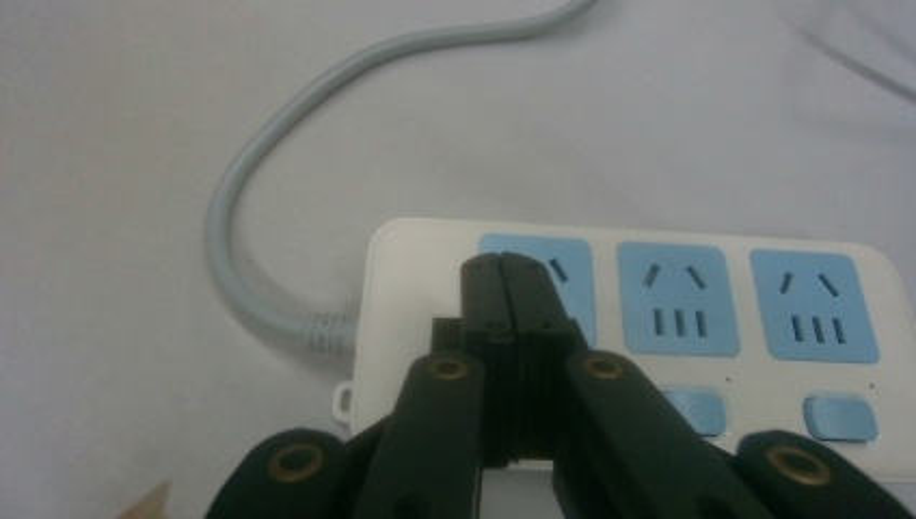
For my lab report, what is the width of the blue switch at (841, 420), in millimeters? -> About 11 mm, judging by the image.
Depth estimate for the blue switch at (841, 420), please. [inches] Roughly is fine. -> Roughly 5 in.
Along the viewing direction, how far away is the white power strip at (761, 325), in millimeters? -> 135 mm.
